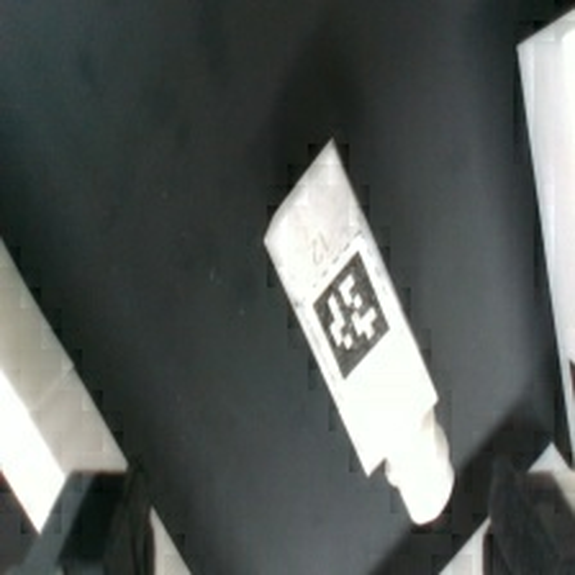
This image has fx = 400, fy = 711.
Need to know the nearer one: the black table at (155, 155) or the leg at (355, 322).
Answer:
leg
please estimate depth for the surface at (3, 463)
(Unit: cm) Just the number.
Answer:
16.1
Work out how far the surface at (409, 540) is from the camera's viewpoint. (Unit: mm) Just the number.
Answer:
183
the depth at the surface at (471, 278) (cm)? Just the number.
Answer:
16.6
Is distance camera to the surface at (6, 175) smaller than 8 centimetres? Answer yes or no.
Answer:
No.
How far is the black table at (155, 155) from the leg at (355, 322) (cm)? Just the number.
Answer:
9.1
